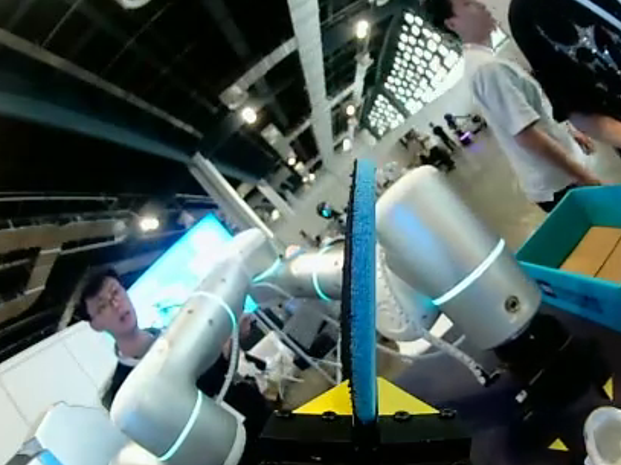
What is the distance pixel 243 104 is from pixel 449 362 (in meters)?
7.126

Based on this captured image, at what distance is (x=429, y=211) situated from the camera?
27.5cm

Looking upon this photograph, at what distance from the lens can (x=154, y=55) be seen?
4334 mm

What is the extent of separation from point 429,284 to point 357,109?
27.453 ft

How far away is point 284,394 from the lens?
3.983 m

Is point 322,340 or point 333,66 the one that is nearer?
point 322,340

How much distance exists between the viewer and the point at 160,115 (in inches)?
227.78

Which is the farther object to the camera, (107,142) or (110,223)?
(110,223)

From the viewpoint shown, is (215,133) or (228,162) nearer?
(215,133)

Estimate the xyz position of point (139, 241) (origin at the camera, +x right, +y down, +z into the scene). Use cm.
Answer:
(-402.5, 12.4, 676.9)

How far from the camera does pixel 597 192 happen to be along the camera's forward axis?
0.558 m

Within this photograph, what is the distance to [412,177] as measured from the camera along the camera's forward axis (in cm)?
29.2

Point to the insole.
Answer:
(363, 284)

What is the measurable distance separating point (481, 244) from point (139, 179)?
7.590 meters

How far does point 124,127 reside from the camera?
16.779ft

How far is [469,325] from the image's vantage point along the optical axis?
268mm

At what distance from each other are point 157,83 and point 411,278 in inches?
243.78

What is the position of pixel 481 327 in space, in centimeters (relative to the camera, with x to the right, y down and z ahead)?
(15.8, 8.8, 25.9)
